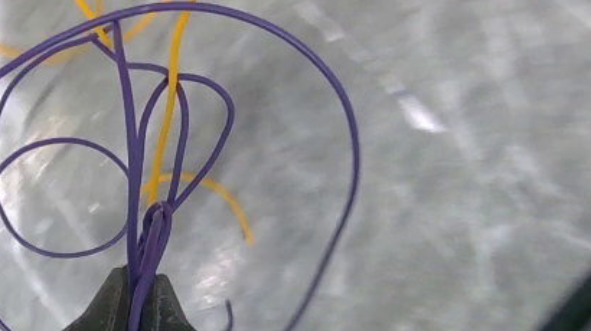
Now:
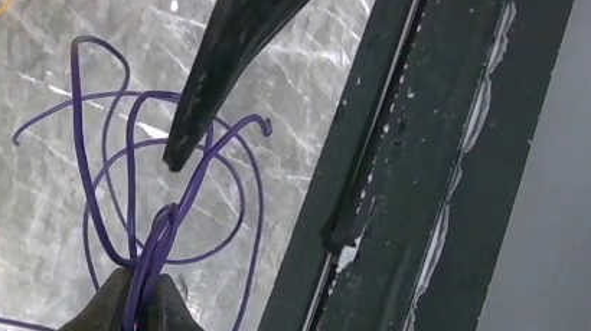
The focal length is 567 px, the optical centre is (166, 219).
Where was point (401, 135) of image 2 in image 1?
out of view
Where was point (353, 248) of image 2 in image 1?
out of view
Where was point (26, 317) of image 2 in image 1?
hidden
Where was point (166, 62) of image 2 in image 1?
[471, 23]
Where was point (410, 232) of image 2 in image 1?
out of view
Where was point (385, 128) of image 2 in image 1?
out of view
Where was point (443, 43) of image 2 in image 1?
out of view
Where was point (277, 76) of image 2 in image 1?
out of view
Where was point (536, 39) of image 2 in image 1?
out of view
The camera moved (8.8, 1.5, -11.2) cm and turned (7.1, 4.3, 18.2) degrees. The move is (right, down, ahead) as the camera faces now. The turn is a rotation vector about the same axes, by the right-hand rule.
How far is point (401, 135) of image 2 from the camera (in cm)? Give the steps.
In image 1: out of view, so can't triangulate
Depth by eye ≈ 40.9 cm
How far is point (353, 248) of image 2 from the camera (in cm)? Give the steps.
In image 1: out of view, so can't triangulate
Depth by eye ≈ 40.2 cm
